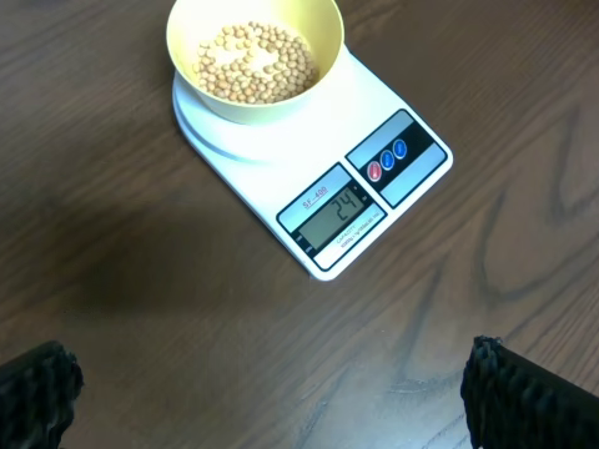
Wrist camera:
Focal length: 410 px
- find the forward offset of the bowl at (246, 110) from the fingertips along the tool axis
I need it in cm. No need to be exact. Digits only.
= 20
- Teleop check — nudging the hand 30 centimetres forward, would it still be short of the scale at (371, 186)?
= no
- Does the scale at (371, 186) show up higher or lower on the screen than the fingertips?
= higher
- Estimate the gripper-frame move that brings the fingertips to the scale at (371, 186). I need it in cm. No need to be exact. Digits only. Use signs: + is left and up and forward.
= (-7, -4, 22)
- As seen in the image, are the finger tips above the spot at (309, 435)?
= yes
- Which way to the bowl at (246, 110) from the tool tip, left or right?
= left
